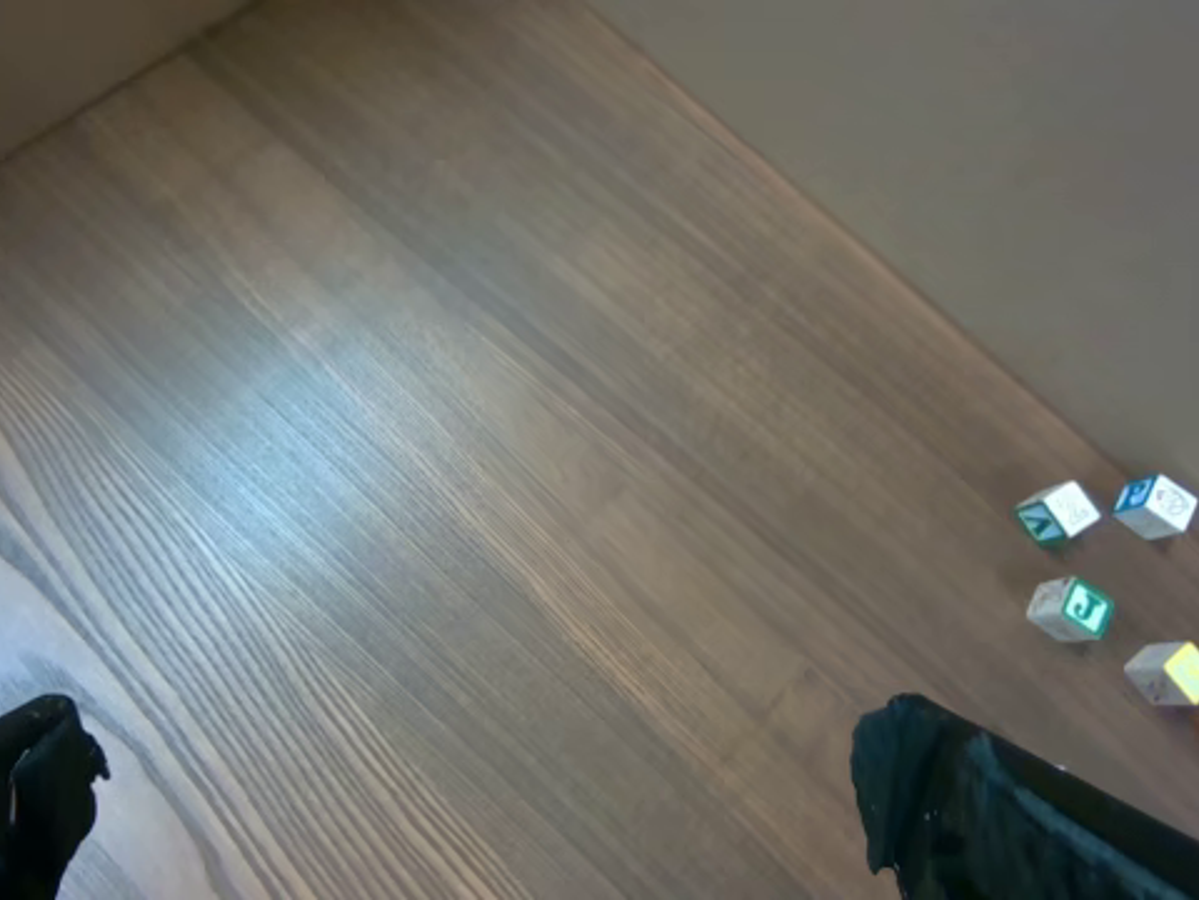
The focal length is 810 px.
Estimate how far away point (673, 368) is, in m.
0.580
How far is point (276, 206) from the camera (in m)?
0.589
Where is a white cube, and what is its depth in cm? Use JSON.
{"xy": [1152, 508], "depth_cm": 55.2}
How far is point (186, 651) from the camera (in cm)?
48.5
